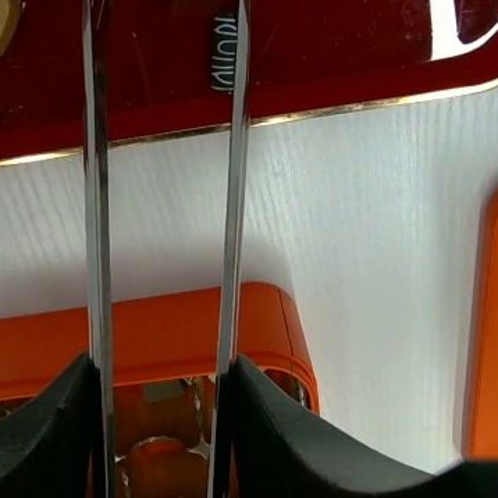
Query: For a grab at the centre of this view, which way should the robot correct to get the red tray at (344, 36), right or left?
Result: Right.
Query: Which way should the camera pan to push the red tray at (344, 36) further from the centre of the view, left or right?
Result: Left.
